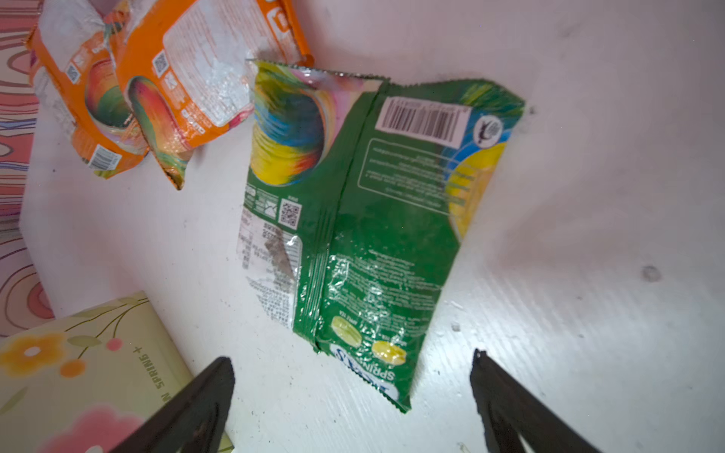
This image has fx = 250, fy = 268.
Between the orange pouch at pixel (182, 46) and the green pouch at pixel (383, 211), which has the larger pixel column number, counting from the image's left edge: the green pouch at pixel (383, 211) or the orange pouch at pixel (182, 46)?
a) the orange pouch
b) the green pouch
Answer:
b
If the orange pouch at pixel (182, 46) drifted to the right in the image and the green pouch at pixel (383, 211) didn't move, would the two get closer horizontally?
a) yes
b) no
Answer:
a
